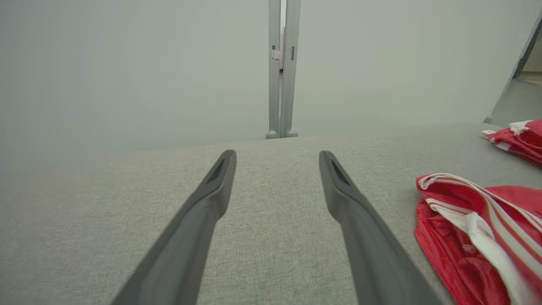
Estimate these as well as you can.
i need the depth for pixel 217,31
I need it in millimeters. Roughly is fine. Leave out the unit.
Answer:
525
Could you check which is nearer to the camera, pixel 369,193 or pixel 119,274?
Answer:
pixel 119,274
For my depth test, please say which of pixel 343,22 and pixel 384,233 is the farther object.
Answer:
pixel 343,22
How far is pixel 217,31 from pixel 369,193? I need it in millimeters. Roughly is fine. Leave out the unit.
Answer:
516
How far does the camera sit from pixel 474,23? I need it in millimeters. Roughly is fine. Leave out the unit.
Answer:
639
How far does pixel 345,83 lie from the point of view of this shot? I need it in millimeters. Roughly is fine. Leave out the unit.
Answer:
658
